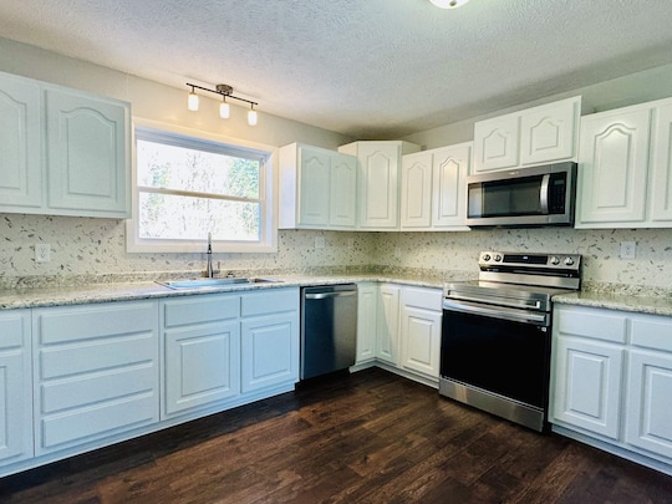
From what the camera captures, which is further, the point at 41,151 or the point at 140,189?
the point at 140,189

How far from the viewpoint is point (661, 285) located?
242cm

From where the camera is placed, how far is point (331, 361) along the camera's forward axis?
317 centimetres

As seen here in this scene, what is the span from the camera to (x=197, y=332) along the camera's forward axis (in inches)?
93.9

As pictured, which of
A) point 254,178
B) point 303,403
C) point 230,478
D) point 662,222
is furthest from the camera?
point 254,178

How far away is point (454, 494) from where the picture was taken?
1.77 metres

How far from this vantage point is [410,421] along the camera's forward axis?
8.22ft

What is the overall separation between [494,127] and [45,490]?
3604 millimetres

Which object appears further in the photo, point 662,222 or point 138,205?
point 138,205

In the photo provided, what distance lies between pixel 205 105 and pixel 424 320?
2581 millimetres

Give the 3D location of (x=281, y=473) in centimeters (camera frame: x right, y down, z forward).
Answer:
(-29, 117, 188)

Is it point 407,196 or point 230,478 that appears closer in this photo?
point 230,478

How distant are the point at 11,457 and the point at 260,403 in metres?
1.42

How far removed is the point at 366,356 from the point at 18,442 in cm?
254

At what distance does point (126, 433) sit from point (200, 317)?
801mm

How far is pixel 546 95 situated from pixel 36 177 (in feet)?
11.8

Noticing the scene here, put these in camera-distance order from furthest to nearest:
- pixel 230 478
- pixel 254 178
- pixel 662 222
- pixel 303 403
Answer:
pixel 254 178
pixel 303 403
pixel 662 222
pixel 230 478

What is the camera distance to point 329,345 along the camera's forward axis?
124 inches

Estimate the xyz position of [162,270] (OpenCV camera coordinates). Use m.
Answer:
(-1.38, 0.15, 2.82)

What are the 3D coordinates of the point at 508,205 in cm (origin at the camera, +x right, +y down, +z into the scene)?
(130, -35, 278)

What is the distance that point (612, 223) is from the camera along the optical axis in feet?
7.78

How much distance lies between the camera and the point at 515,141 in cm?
276

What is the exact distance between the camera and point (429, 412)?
8.67ft
